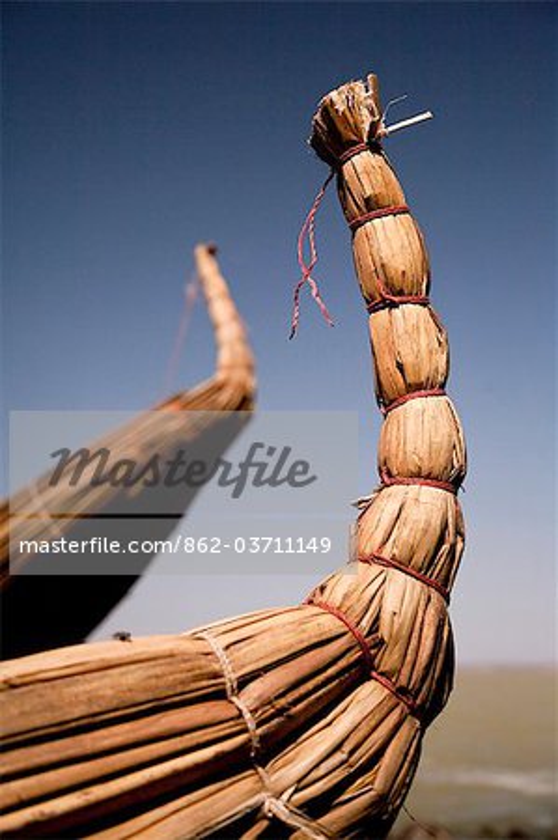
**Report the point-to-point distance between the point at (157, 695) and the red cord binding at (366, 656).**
0.22 m

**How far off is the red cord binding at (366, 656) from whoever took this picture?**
1.30 m

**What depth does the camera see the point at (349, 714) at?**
1.28 m

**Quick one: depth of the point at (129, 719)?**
1.18 m

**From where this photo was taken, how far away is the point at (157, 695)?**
1.20 m

